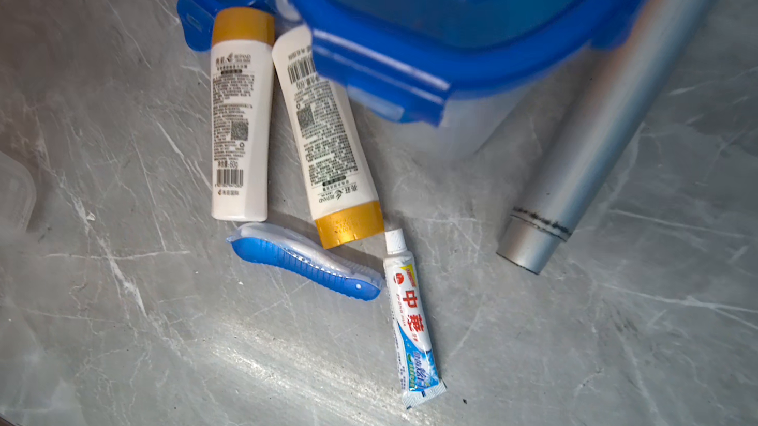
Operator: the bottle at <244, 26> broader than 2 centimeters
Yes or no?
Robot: yes
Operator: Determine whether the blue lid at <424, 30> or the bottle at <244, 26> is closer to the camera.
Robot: Pretty sure it's the blue lid.
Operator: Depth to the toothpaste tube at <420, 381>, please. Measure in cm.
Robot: Approximately 21.5 centimeters.
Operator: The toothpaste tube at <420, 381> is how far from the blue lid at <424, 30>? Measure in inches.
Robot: approx 7.3 inches
